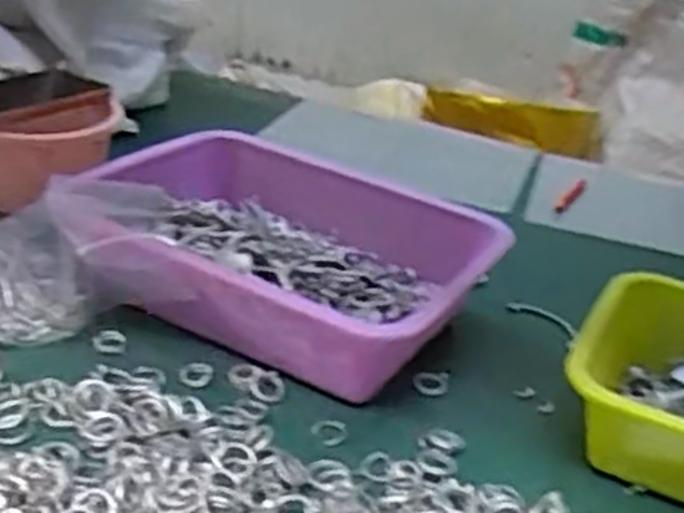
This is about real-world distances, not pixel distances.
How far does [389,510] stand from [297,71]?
1.666 meters

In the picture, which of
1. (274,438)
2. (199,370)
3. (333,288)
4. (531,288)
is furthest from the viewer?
(531,288)

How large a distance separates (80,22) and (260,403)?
1.787 ft

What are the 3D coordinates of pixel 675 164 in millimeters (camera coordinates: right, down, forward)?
(572, -158, 1562)

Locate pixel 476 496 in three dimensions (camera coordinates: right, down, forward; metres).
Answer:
(0.078, 0.138, 0.525)

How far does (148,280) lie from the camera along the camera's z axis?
62.1cm

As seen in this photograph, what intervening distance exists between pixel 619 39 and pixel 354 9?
2.151 ft

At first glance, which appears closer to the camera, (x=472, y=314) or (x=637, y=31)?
(x=472, y=314)

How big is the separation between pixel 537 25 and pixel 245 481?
6.135 feet

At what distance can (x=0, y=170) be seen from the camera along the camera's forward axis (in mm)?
770

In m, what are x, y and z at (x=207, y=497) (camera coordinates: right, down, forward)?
(-0.072, 0.128, 0.486)

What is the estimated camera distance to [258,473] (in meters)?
0.524

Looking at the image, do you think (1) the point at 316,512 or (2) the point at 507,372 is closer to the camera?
(1) the point at 316,512

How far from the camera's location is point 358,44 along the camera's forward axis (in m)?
2.094

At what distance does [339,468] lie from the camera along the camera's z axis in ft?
1.797

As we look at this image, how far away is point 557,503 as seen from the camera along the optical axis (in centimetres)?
51.4

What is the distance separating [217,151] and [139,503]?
372mm

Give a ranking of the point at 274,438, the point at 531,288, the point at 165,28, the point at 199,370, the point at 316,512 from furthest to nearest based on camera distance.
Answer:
1. the point at 165,28
2. the point at 531,288
3. the point at 199,370
4. the point at 274,438
5. the point at 316,512

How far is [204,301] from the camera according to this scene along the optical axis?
24.53 inches

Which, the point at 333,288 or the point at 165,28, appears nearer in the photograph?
the point at 333,288

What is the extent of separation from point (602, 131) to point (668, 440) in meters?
1.150

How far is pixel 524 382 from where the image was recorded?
25.53 inches

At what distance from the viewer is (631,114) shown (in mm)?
1568
